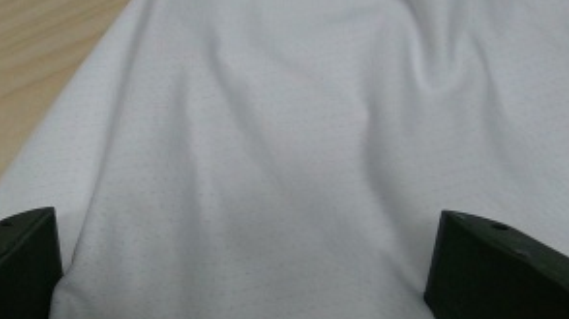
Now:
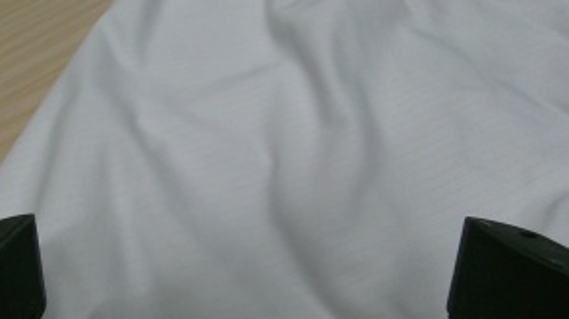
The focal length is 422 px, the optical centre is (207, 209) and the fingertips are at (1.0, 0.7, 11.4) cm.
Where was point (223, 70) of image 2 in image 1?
[317, 8]
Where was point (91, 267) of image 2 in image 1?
[164, 209]
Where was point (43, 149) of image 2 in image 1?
[111, 78]
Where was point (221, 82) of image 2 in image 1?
[314, 21]
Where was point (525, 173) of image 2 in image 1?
out of view
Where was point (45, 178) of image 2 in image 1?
[113, 109]
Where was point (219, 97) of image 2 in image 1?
[311, 37]
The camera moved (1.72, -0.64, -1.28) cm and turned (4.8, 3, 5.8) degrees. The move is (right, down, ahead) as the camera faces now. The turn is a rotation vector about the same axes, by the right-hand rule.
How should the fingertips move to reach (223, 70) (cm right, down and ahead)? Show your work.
Same point in image 1: (317, 8)
Lens distortion: small
Without the rotation = (317, 8) rotated by (-4.8, -3, -5.8) degrees = (272, 43)
Disparity in x = 272 − 223 = 49 px
Pixels from centre = 272 − 207 = 65 px
Depth = (focal length × move right − pixels from centre × move ahead) / disparity = (422 × 1.72 − 65 × (-1.28)) / 49 = (725.84 − (-83.2)) / 49 = 809.04 / 49 = 16.5 cm
Right of the camera = (x − centre x) × depth / focal length = (223 − 207) × 16.5 / 422 = 0.6 cm
Down from the camera = (y − centre y) × depth / focal length = (70 − 209) × 16.5 / 422 = -5.4 cm
From the fingertips = (right, down, depth) − fingertips = (0.6, -5.4, 16.5) − (1.0, 0.7, 11.4) = (-0.4, -6.1, 5.1) cm
If I closed now, would that point be between the fingertips? no
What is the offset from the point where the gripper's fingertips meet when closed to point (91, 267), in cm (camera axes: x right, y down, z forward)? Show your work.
Same point in image 1: (164, 209)
Lens distortion: small
Without the rotation = (164, 209) rotated by (-4.8, -3, -5.8) degrees = (143, 250)
Disparity in x = 143 − 91 = 52 px
Pixels from centre = 143 − 207 = -64 px
Depth = (focal length × move right − pixels from centre × move ahead) / disparity = (422 × 1.72 − (-64) × (-1.28)) / 52 = (725.84 − 81.92) / 52 = 643.92 / 52 = 12.4 cm
Right of the camera = (x − centre x) × depth / focal length = (91 − 207) × 12.4 / 422 = -3.4 cm
Down from the camera = (y − centre y) × depth / focal length = (267 − 209) × 12.4 / 422 = 1.7 cm
From the fingertips = (right, down, depth) − fingertips = (-3.4, 1.7, 12.4) − (1.0, 0.7, 11.4) = (-4.4, 1.0, 1.0) cm
If I closed now, would that point be between the fingertips? maybe
